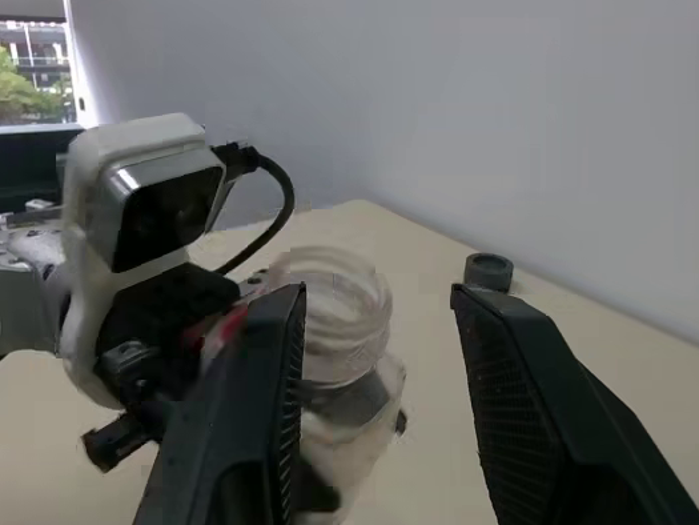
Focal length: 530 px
> How far from the camera would you say the point at (37, 283) is?
about 8.8 inches
> Does the point at (80, 317) or the point at (85, 211) sit farther from the camera?
the point at (80, 317)
> Taking the point at (252, 400) as the reference, how far behind it is the point at (474, 239) in depth?
about 29.5 inches
> Let me know the depth of the point at (95, 449).
about 7.2 inches
> How far is the point at (95, 285) from where the picture was taken?
about 7.4 inches
> So how far is the point at (95, 449) from the point at (474, 239)?
about 27.5 inches
